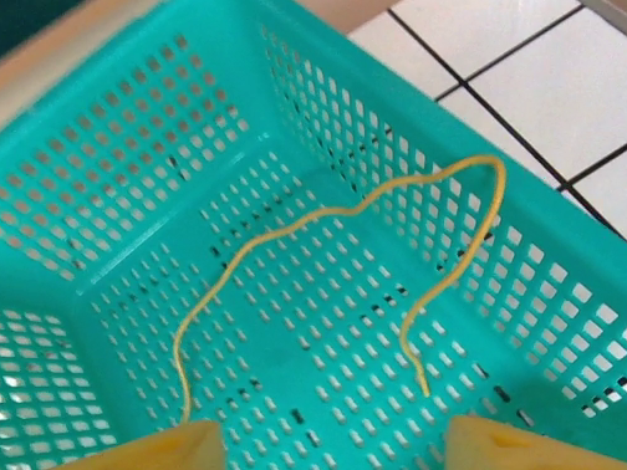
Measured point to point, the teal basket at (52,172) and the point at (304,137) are 0.155 m apart.
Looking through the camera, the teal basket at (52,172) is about 0.297 m away.
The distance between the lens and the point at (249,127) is 0.347 m.
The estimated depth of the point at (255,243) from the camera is 0.292 m.
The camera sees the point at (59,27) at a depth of 0.303 m.
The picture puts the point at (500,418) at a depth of 0.232 m.
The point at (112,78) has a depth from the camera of 0.288 m.
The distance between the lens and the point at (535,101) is 0.310 m.
